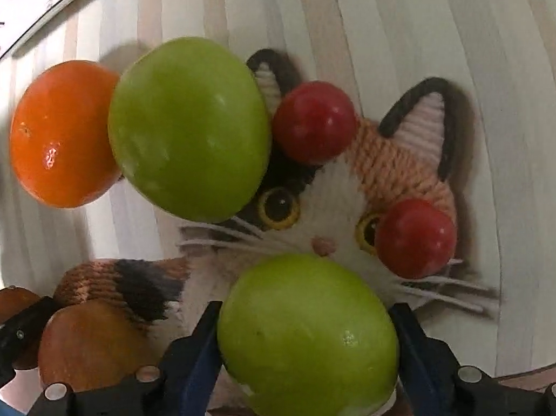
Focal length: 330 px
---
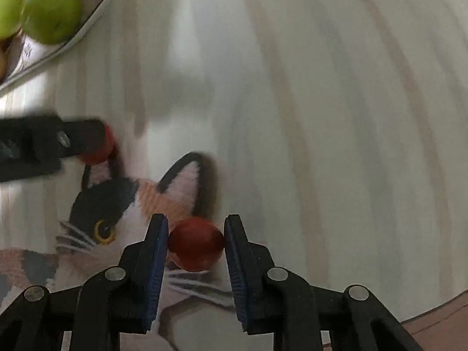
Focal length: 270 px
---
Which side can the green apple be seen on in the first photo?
left
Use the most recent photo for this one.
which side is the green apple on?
left
